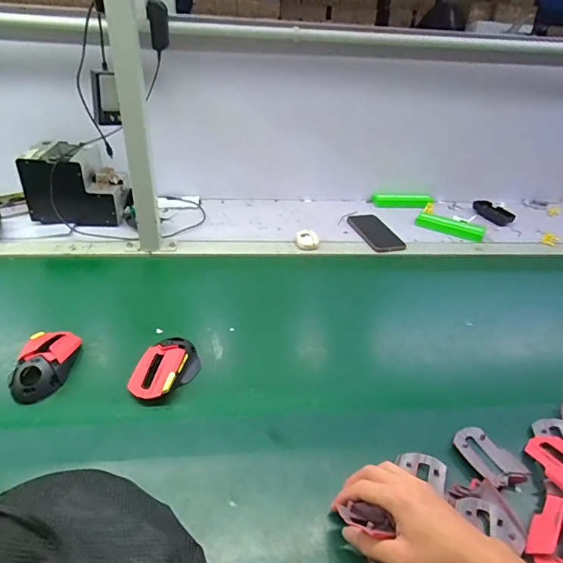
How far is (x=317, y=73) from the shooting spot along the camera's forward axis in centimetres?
98.2

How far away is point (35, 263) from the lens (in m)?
0.773

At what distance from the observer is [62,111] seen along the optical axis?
981 millimetres

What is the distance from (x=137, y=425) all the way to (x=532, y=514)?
0.457 meters

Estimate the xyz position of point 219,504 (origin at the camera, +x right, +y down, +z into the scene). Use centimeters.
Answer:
(-6.6, 23.6, 45.1)

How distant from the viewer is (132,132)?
0.707m

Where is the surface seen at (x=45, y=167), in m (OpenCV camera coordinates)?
(-0.458, -0.221, 0.826)

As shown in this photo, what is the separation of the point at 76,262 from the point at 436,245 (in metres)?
0.737

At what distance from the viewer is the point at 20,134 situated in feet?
3.417

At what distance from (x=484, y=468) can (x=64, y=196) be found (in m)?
0.858

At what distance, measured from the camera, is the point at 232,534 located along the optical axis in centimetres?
42.7

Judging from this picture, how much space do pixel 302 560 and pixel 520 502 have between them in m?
0.253

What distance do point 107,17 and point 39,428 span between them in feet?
1.886

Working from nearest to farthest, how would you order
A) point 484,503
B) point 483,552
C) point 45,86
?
point 483,552 < point 484,503 < point 45,86

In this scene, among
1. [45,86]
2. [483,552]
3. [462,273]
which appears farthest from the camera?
[45,86]

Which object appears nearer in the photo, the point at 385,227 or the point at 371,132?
the point at 385,227

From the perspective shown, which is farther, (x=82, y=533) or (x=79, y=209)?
(x=79, y=209)

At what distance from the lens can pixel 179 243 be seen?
86.8 centimetres

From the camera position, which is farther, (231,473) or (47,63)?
(47,63)

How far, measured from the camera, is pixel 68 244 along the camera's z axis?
83.1 cm

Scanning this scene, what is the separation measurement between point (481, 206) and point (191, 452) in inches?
35.55

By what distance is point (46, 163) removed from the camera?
82.3 cm

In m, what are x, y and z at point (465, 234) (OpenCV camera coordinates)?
(0.421, -0.107, 0.974)
